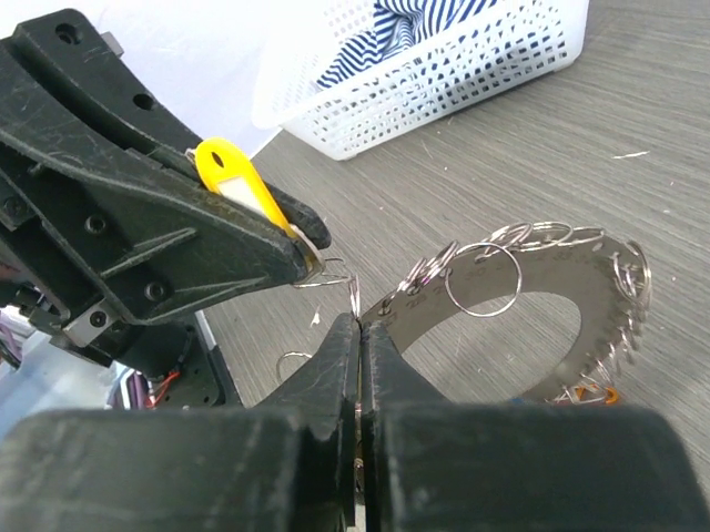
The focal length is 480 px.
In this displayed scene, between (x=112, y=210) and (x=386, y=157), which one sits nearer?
(x=112, y=210)

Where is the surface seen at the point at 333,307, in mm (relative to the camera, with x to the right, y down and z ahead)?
(-19, 38, 437)

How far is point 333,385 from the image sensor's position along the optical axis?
90mm

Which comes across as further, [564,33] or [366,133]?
[366,133]

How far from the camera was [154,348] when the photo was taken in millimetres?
466

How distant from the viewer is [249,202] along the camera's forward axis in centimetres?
13.5

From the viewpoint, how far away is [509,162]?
1.378 ft

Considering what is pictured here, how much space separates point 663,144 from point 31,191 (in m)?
0.39

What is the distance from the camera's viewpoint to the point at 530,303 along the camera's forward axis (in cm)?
33.6

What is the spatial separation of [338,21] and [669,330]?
53.0cm

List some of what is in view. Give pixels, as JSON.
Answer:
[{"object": "keyring", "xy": [605, 290]}]

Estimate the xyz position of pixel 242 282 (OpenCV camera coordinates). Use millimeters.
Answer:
(-35, 5, 151)

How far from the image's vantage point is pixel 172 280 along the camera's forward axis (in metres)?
0.17

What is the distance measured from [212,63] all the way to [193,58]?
2.5 centimetres

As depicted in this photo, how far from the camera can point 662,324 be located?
0.28 meters

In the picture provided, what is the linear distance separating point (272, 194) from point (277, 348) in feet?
1.06

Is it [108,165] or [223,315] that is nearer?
[108,165]

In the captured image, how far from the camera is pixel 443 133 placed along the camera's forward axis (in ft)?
1.60
